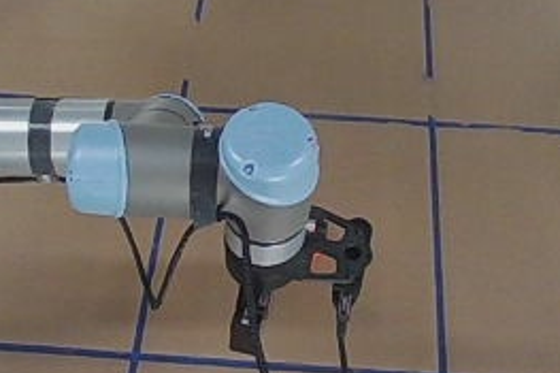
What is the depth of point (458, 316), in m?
1.057
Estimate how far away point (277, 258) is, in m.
0.687
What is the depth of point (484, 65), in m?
1.311
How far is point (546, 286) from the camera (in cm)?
108.4
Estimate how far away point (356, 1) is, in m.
1.394
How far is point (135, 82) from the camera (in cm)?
128.2
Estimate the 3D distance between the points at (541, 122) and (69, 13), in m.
0.817
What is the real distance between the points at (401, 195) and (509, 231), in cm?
16.3
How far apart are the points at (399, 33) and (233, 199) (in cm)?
81.3
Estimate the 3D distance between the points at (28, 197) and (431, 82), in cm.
65.5
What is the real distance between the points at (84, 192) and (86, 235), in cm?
54.3
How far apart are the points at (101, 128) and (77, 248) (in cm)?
54.3
